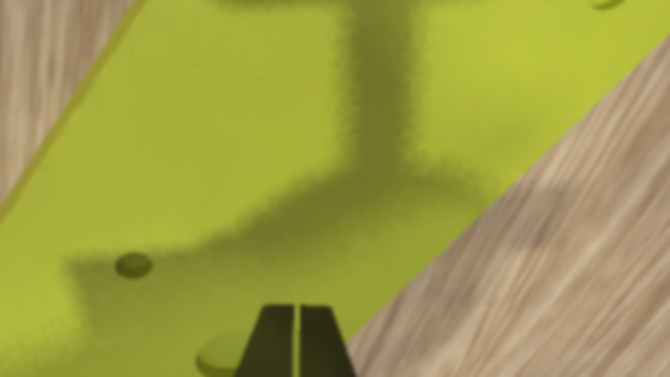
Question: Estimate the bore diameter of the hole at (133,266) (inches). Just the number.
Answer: 0.3

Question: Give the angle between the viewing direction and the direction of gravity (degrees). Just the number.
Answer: 39

